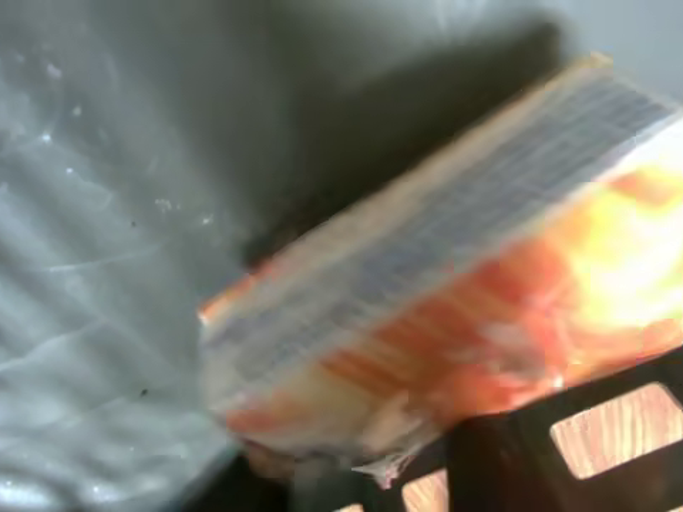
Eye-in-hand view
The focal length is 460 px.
Q1. When you look at this photo, can you tell me which of the two, the spot at (50, 327) or the spot at (568, 222), is positioned farther away from the camera that took it?
A1. the spot at (50, 327)

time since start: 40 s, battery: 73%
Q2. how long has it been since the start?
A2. 40 seconds

Q3. How far away does the spot at (622, 276) sit from the point where this was shot?
A3. roughly 65 millimetres

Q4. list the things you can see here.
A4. a packet, a scuffed grey surface, and a black part with cutouts showing something wood-grained.

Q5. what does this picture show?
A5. a blurry close-up of an orange and yellow packet with a pale printed side, lying on a scuffed grey surface next to a black part with cutouts in it.

Q6. Looking at this photo, is the spot at (131, 431) or the spot at (658, 43) farther from where the picture was taken?
A6. the spot at (131, 431)

Q7. Tell me the distance from the camera to the orange packet near (477, 286).
A7. roughly 62 millimetres

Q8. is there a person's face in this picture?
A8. no, there isn't

